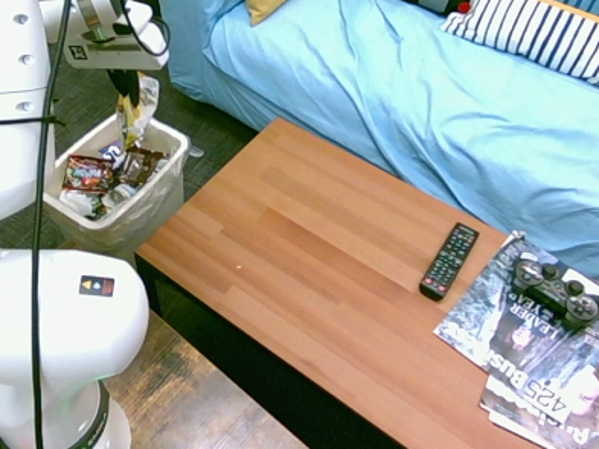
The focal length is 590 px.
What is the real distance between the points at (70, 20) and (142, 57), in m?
0.183
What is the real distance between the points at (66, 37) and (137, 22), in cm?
14.2
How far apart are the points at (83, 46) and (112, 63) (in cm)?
6.0
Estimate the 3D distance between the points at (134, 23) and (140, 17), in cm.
2.0
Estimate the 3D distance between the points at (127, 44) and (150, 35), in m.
0.048
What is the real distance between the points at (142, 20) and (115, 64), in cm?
11.4
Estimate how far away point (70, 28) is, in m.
0.878
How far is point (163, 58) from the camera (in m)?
1.039
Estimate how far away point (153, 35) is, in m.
1.013
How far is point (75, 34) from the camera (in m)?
0.893
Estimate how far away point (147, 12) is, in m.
1.008
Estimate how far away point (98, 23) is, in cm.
89.2
